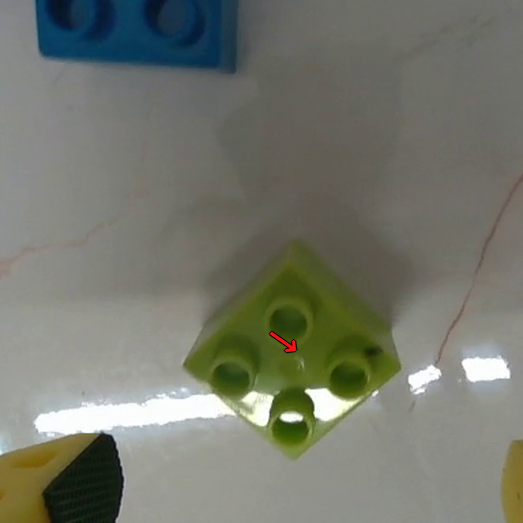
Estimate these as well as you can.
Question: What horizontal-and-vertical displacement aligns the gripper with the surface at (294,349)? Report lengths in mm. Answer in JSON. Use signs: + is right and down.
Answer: {"right_mm": -3, "down_mm": -11}

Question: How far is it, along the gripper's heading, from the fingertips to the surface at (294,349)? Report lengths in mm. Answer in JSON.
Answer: {"estimate_mm": 18}

